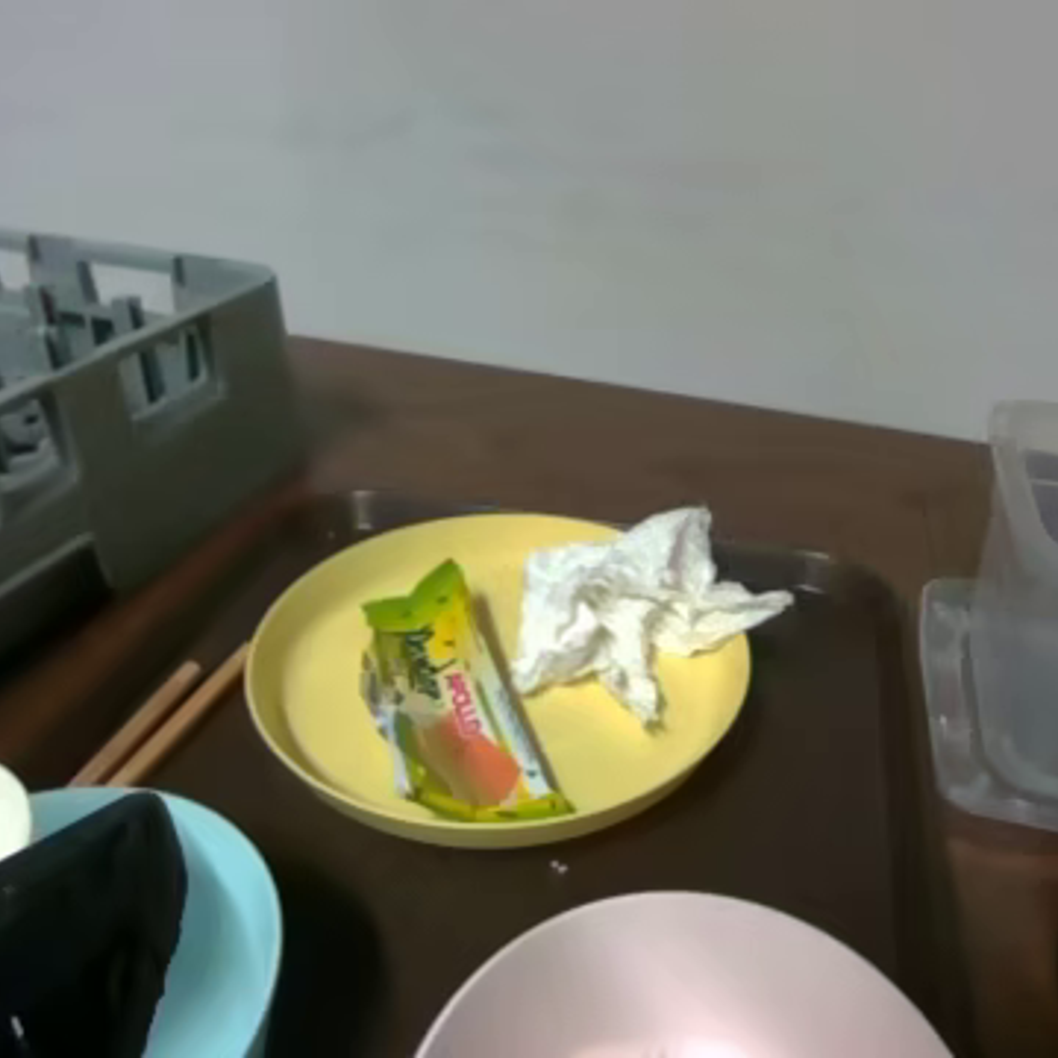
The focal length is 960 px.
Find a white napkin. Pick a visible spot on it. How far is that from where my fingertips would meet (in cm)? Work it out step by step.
Where the fingertips would meet: at (630, 875), depth ≈ 9.5 cm
White napkin: at (624, 598), depth ≈ 37.8 cm
Forward = object depth - fingertip depth = 37.8 - 9.5 = 28.3 cm
Right of the fingertips ≈ -0.3 cm
Down from the fingertips ≈ -0.6 cm
Distance = √(forward² + right² + down²) = √(28.3² + (-0.3)² + (-0.6)²) = 28.3 cm
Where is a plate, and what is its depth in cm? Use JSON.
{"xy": [618, 762], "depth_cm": 32.9}
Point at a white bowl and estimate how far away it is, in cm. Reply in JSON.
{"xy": [662, 974], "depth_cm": 23.2}
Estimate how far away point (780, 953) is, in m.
0.23
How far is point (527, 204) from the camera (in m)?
0.60
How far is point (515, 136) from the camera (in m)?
0.58
